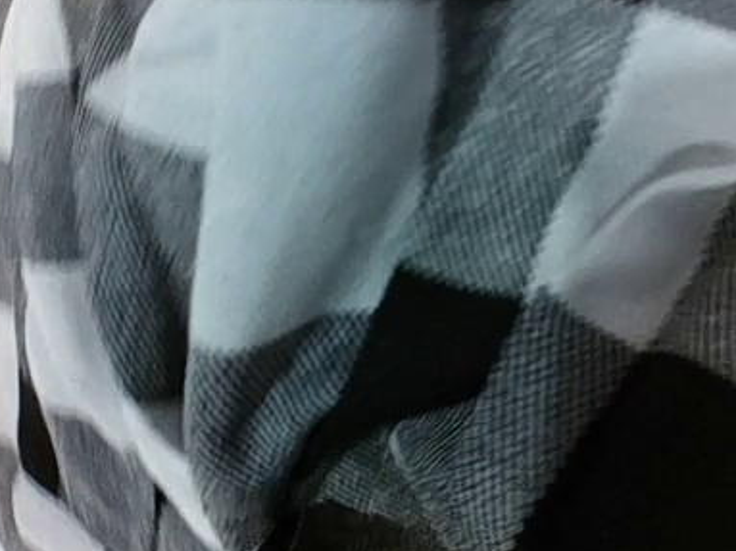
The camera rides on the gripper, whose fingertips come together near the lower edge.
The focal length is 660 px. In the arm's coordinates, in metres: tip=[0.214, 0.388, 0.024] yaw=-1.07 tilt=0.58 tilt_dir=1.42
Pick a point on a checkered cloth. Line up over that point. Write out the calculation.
Checkered cloth: pixel (504, 144)
Spot straight below the gripper: (441, 542)
Error right in the image ≈ 0.015 m
Error up in the image ≈ 0.060 m
Image right, in the arm's axes = (cos(yaw), sin(yaw)) = (cos(-1.07), sin(-1.07)) = (0.480, -0.877)
Image up, in the arm's axes = (-sin(yaw), cos(yaw)) = (0.877, 0.480)
Move = error right · image right + error up · image up = 0.015 · (0.480, -0.877) + 0.060 · (0.877, 0.480) = (0.060, 0.016) m
Target = tip + move = (0.214, 0.388) + (0.060, 0.016) = (0.274, 0.404) m
Length of the move = √(0.060² + 0.016²) = 0.062 m
Lined up already (within 0.02 m)? 0.062 ≥ 0.02, so no
